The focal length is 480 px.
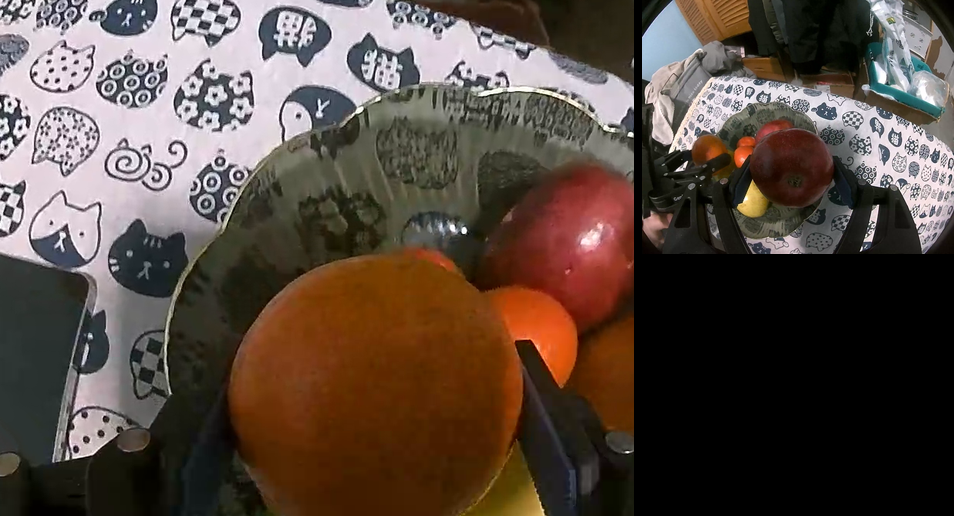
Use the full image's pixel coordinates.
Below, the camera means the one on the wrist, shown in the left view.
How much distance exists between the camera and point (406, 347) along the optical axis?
0.269ft

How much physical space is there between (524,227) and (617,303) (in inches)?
1.84

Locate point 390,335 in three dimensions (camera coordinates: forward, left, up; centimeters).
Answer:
(8.3, -1.3, -1.4)

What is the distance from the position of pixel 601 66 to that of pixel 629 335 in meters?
0.410

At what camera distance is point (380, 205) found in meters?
0.217

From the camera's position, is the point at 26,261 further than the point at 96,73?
No

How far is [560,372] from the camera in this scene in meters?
0.132

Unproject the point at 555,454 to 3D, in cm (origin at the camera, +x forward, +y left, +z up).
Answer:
(7.2, -4.1, -3.6)

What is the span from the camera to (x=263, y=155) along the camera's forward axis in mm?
220

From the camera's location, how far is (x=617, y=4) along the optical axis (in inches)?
14.87

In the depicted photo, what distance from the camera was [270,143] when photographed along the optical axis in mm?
221

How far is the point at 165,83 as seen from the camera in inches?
8.90

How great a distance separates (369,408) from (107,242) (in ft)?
0.567

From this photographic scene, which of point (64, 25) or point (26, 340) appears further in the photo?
point (64, 25)

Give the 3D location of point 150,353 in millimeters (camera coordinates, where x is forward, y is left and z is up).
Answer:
(196, 73, -42)

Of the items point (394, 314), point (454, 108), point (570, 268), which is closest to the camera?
point (394, 314)

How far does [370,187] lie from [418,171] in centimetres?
2.5

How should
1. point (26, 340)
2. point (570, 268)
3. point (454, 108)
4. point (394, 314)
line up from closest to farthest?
point (394, 314), point (570, 268), point (26, 340), point (454, 108)

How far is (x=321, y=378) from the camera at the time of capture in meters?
0.081

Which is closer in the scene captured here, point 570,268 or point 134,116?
point 570,268

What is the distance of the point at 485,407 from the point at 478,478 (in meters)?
0.015

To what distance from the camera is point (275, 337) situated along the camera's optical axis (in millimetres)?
87

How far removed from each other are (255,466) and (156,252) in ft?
0.473
